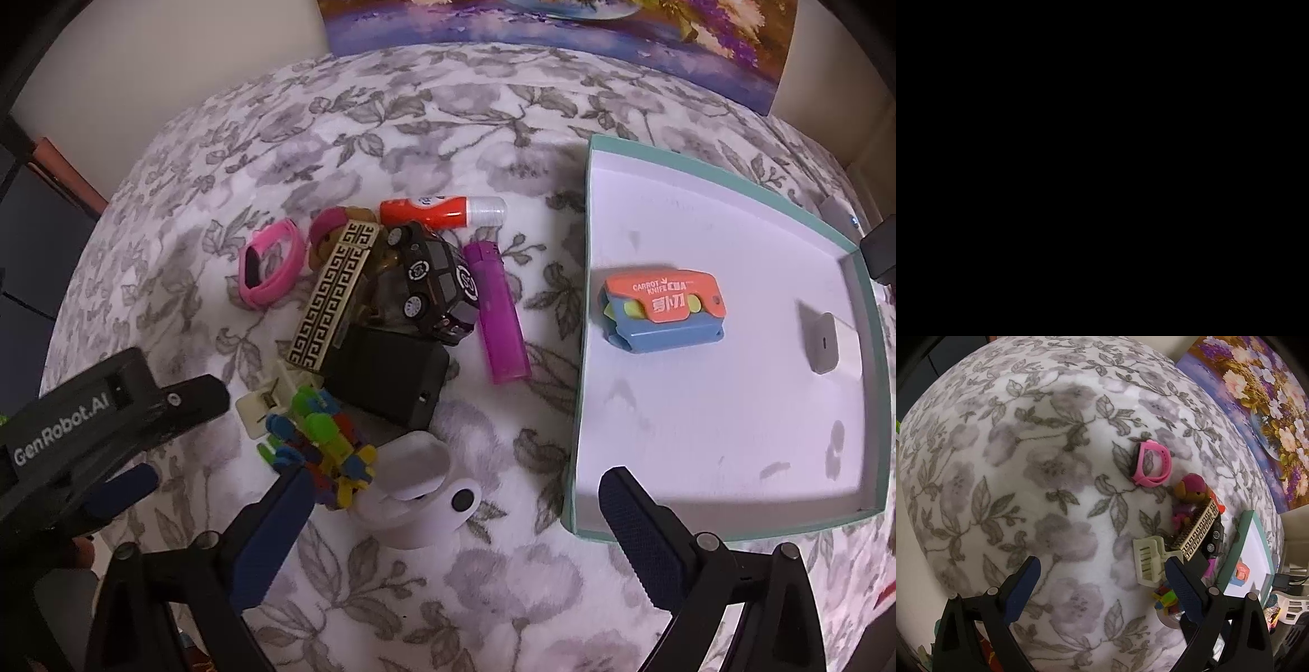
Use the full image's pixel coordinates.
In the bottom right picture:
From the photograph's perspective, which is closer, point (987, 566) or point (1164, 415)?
point (987, 566)

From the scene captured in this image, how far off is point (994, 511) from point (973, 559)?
0.205 feet

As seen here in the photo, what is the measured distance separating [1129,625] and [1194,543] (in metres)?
0.125

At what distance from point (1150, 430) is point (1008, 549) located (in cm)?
23.2

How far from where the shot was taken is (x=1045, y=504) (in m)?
0.155

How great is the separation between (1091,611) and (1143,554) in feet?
0.283

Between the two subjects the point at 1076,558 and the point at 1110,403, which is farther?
the point at 1110,403

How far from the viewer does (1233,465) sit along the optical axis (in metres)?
0.231

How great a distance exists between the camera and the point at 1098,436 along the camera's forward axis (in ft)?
0.579

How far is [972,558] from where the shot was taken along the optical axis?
13.0cm

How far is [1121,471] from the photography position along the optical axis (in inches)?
6.97

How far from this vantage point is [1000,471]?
14.8 centimetres

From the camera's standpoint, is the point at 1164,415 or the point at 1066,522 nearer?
the point at 1066,522

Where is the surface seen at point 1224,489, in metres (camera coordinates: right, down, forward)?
(0.217, -0.042, 0.215)

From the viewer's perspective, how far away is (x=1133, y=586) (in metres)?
0.165

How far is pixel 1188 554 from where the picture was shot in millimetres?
138

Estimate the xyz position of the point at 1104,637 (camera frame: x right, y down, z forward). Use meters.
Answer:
(0.004, 0.150, 0.149)
